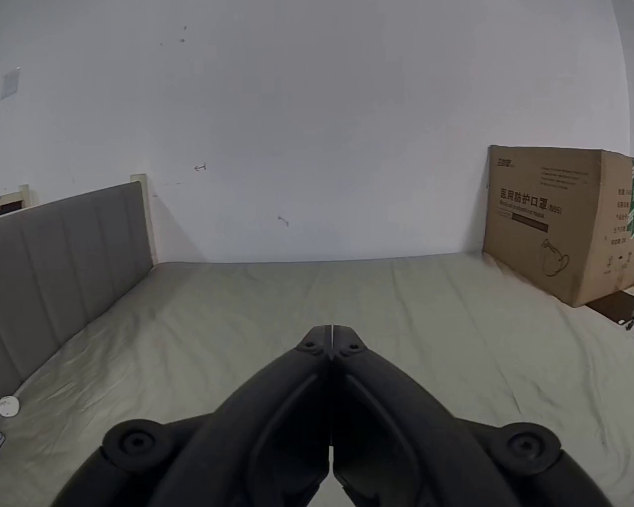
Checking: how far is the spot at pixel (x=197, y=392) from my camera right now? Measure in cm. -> 50.1 cm
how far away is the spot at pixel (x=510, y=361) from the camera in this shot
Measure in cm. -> 52.2 cm
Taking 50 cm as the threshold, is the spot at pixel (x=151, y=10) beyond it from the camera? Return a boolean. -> true
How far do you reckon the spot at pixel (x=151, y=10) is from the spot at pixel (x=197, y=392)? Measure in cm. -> 144.1 cm
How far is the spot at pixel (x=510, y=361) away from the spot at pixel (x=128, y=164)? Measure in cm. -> 149.8 cm
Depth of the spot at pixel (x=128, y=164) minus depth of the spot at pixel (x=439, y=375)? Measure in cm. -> 50.5 cm
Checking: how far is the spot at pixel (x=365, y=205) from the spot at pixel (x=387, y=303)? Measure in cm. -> 46.1 cm
